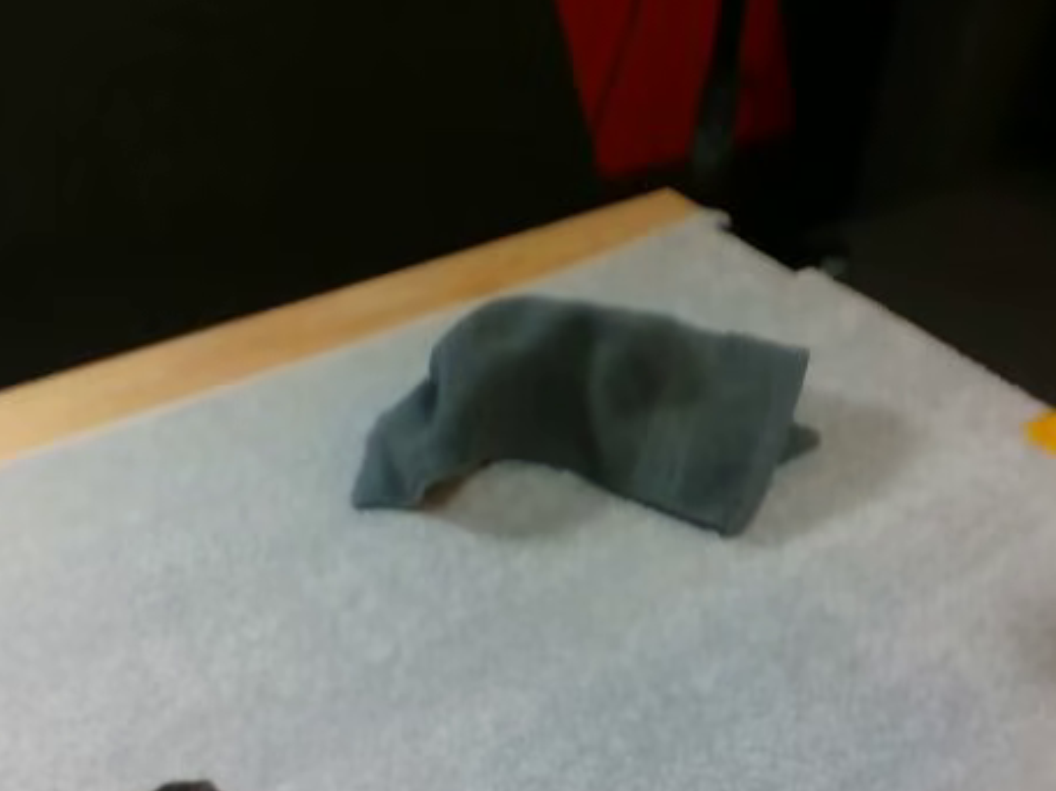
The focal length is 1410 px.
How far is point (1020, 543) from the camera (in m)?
0.691
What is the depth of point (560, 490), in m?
0.687
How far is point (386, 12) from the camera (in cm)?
101.6
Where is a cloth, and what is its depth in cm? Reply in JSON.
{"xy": [669, 414], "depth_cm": 69.4}
